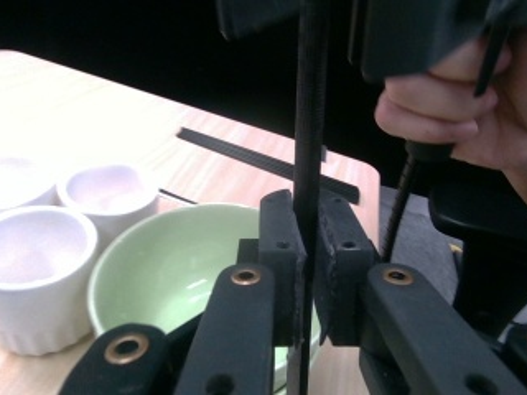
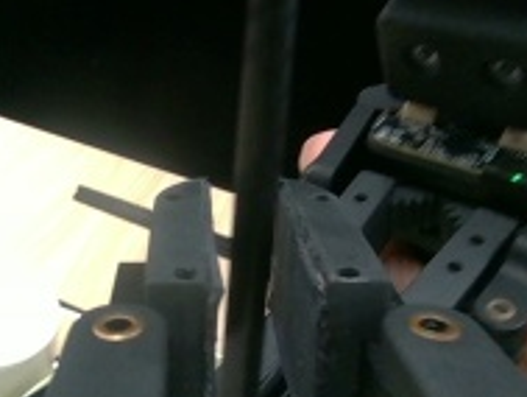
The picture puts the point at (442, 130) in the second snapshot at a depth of 17 centimeters.
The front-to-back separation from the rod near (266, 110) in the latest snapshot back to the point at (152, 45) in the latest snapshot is 103 centimeters.
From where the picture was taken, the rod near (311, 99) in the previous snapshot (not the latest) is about 8 centimeters away.
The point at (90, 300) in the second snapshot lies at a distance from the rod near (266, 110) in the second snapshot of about 32 centimeters.
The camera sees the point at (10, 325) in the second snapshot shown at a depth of 27 centimeters.
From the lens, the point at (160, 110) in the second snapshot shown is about 117 centimeters away.
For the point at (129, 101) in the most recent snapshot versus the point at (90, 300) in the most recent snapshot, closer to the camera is the point at (90, 300) in the most recent snapshot.
